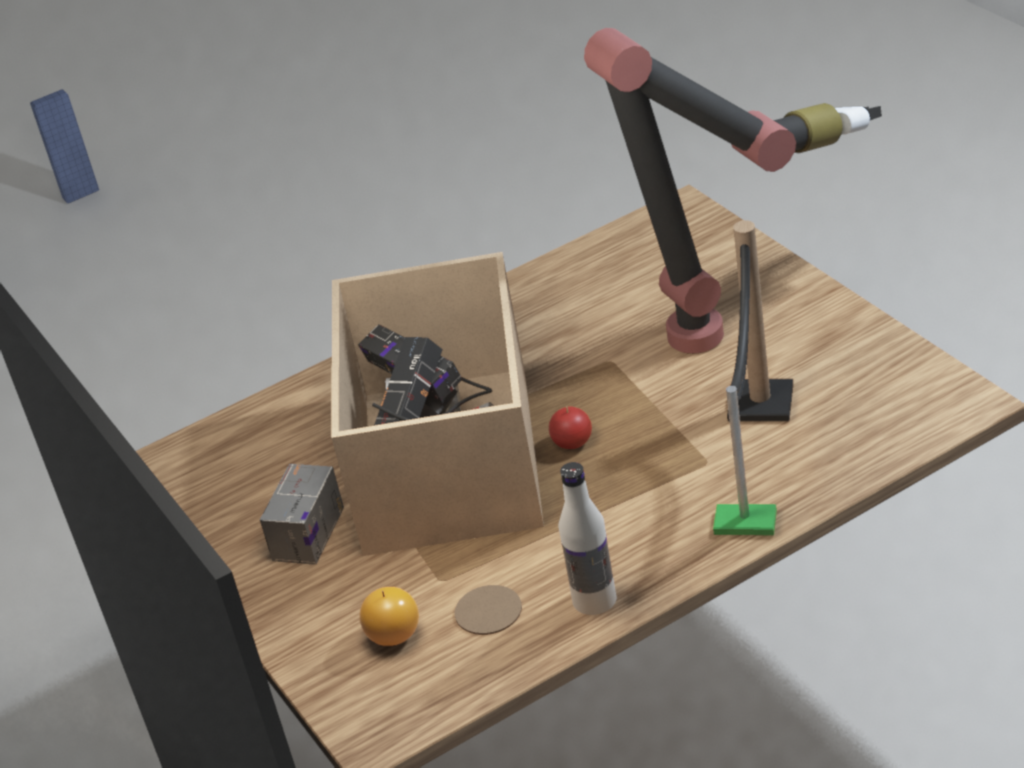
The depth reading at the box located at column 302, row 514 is 2.77 meters.
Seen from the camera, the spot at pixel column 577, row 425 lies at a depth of 2.88 meters.
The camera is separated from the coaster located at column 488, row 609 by 2.68 meters.
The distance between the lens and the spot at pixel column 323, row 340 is 4.44 meters.
